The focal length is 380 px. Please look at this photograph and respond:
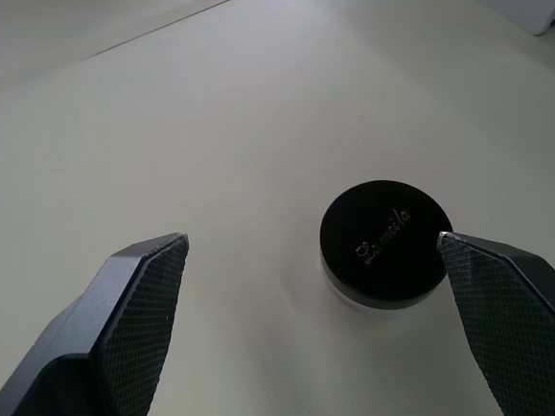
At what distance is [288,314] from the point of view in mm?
150

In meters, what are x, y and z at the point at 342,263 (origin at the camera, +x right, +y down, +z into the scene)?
(0.022, 0.019, 0.130)

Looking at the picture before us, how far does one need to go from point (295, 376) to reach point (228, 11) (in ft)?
0.802

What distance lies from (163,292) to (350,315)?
0.274ft

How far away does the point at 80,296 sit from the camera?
6.5cm

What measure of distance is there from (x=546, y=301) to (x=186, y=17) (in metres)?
0.283

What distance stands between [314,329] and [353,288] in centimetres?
3.0

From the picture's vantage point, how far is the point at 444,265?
0.336 feet

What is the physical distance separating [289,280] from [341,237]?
3.4cm

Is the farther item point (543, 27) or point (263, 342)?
point (543, 27)

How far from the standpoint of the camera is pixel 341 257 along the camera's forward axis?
0.430 ft

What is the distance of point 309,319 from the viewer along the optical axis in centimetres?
14.7

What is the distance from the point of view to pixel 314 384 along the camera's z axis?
0.134m

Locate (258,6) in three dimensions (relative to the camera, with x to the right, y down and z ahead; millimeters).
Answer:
(-14, -144, 267)

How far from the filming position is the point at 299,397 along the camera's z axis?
133mm

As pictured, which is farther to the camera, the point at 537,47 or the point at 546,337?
the point at 537,47

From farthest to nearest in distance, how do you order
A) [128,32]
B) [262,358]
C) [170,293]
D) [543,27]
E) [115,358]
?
1. [128,32]
2. [543,27]
3. [262,358]
4. [170,293]
5. [115,358]

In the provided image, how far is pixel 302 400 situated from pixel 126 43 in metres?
0.254

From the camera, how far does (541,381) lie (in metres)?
0.063

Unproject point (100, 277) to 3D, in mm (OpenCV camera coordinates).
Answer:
(-33, 13, 69)

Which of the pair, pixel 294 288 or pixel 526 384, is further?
pixel 294 288

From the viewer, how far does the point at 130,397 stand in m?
0.065

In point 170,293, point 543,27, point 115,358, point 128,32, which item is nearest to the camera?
point 115,358
